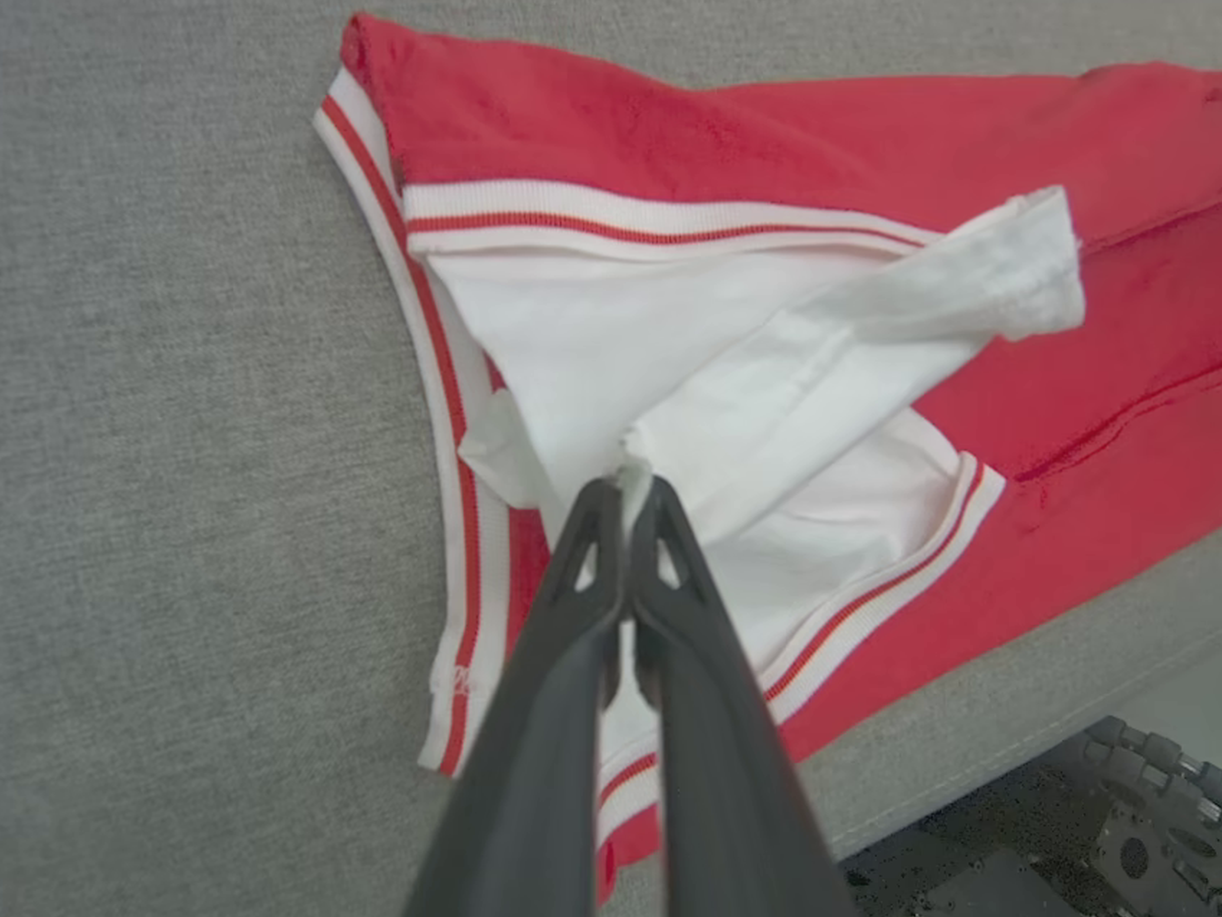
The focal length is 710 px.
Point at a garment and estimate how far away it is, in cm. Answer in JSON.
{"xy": [566, 184], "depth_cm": 17.3}
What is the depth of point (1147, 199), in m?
0.23
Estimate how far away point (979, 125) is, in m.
0.23
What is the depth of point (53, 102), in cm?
15.7
